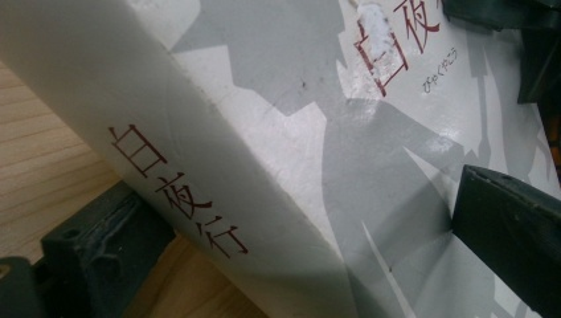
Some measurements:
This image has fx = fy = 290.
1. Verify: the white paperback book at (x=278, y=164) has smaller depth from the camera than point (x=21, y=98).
Yes.
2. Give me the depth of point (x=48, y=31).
Approximately 0.05 m.
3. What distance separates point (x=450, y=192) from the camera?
Approximately 0.09 m.
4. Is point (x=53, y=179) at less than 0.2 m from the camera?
Yes.
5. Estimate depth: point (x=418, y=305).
Approximately 0.08 m.
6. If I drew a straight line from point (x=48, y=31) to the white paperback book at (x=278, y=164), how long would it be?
Approximately 0.05 m.
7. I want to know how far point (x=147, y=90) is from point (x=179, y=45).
Approximately 0.01 m.
